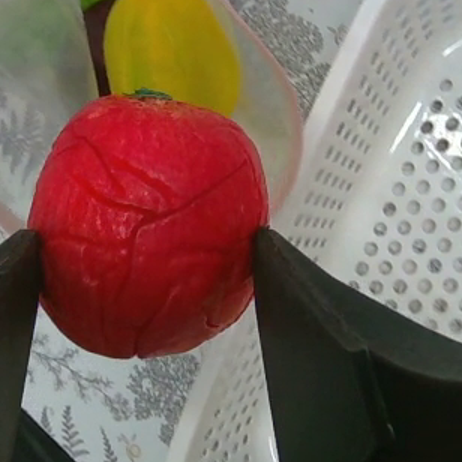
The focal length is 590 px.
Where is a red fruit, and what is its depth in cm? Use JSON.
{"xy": [150, 204], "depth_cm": 12.9}
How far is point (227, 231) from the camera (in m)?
0.134
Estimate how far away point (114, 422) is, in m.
0.392
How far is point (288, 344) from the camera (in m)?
0.108
